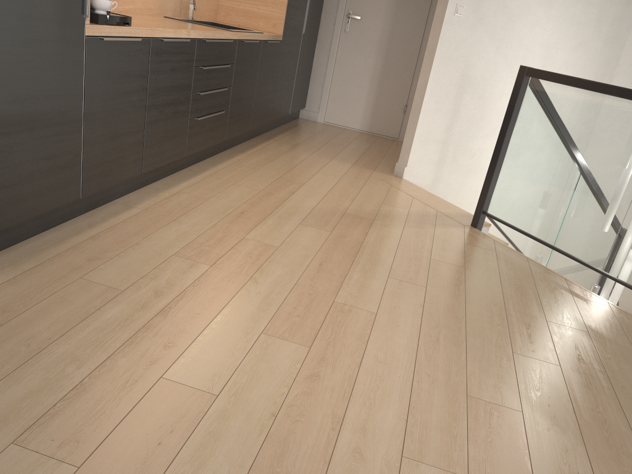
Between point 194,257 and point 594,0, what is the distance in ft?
13.7

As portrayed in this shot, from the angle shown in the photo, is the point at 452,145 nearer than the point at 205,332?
No

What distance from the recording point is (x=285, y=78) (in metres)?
4.95

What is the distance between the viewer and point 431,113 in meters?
4.18

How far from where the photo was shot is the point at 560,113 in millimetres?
2966

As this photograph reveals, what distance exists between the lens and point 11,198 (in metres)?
2.02

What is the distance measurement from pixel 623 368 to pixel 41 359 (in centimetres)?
209

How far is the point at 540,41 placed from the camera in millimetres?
4453

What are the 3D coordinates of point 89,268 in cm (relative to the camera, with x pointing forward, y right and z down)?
(211, -87, 12)

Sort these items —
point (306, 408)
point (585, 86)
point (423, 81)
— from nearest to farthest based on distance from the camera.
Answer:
point (306, 408), point (585, 86), point (423, 81)

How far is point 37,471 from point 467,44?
3883mm

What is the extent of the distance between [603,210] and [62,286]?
2535mm

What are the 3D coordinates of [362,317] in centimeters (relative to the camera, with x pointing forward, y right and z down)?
(215, 18, 32)

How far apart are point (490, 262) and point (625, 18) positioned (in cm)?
336

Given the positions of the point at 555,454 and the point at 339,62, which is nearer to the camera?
the point at 555,454

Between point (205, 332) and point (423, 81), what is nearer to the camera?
point (205, 332)

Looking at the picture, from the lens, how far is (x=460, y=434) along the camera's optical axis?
1610 millimetres

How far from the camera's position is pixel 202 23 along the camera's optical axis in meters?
4.13

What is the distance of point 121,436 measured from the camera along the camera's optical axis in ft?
4.49

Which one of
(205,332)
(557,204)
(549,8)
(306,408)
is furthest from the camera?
(549,8)

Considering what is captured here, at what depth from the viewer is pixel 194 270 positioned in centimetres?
226

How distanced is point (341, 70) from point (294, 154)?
1.77 meters

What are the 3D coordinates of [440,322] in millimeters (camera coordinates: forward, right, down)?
(2228, 506, 348)
